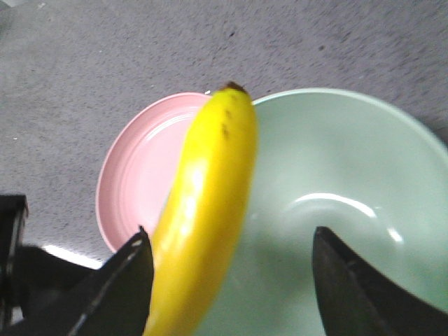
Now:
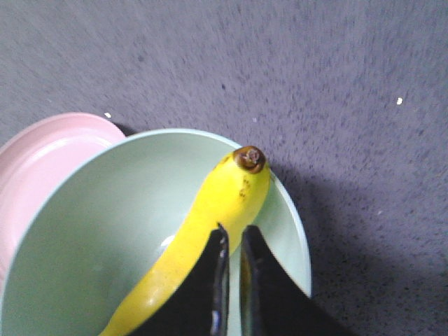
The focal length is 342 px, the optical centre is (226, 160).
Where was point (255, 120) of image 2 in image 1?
[361, 76]
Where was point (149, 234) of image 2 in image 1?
[263, 199]
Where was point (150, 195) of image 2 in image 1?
[262, 162]
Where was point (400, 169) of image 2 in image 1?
out of view
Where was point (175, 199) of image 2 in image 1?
[287, 163]
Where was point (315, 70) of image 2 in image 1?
[429, 12]
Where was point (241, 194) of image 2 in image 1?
moved
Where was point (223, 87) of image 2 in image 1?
[322, 47]
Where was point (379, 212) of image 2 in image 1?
out of view
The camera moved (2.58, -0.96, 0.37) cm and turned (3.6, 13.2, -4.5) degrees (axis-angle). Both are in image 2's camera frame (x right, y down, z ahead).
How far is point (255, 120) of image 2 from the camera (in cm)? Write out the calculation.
In image 1: (361, 76)
Lens distortion: small
With the camera's turn undone = (361, 76) rotated by (-3.6, -13.2, 4.5) degrees = (280, 110)
Shift in x = 280 − 255 = 25 px
Pixels from centre = 280 − 226 = 54 px
Depth = (focal length × move right − pixels from centre × move ahead) ÷ shift = (342 × 2.58 − 54 × 0.37) ÷ 25 = (882.36 − 19.98) ÷ 25 = 862.38 ÷ 25 = 34.5 cm
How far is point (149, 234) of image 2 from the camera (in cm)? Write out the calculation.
In image 1: (263, 199)
Lens distortion: small
With the camera's turn undone = (263, 199) rotated by (-3.6, -13.2, 4.5) degrees = (180, 221)
Shift in x = 180 − 149 = 31 px
Pixels from centre = 180 − 226 = -46 px
Depth = (focal length × move right − pixels from centre × move ahead) ÷ shift = (342 × 2.58 − (-46) × 0.37) ÷ 31 = (882.36 − (-17.02)) ÷ 31 = 899.38 ÷ 31 = 29.0 cm
